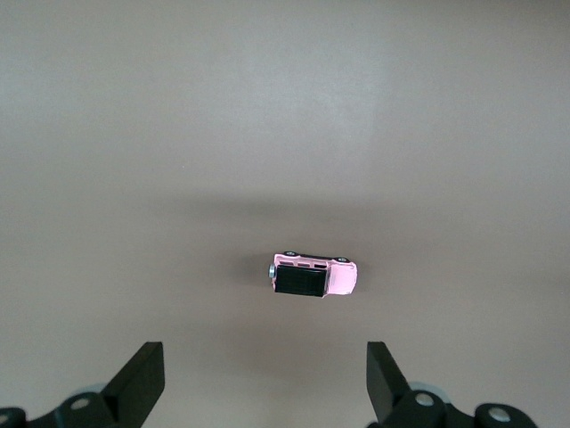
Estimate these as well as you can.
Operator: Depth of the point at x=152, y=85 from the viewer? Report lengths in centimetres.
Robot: 48.1 centimetres.
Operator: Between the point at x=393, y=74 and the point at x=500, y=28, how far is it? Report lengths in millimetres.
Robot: 149 millimetres.
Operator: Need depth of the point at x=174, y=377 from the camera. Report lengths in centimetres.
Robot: 58.4 centimetres.
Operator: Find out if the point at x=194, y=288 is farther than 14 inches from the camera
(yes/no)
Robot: Yes.
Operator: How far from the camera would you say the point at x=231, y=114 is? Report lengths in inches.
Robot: 19.2 inches.
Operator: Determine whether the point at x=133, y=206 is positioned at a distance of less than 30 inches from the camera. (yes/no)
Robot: Yes.
